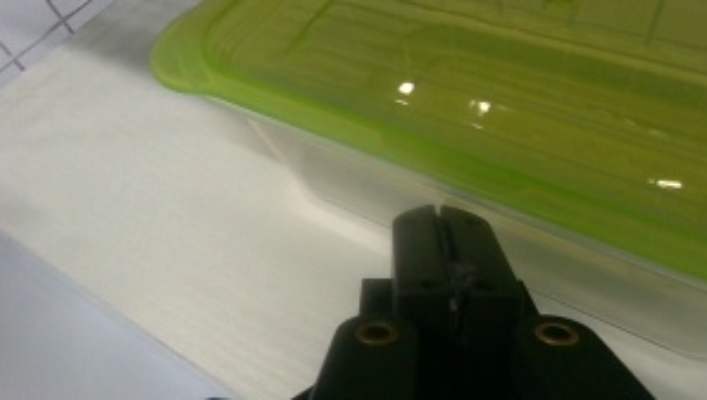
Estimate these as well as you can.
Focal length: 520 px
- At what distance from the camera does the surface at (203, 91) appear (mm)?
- approximately 112 millimetres
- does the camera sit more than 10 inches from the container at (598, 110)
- no
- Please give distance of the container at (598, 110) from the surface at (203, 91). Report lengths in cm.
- approximately 10.9 centimetres
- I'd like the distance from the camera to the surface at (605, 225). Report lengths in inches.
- approximately 2.9 inches
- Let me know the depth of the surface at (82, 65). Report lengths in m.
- approximately 0.215 metres
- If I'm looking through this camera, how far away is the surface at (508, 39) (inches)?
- approximately 6.7 inches
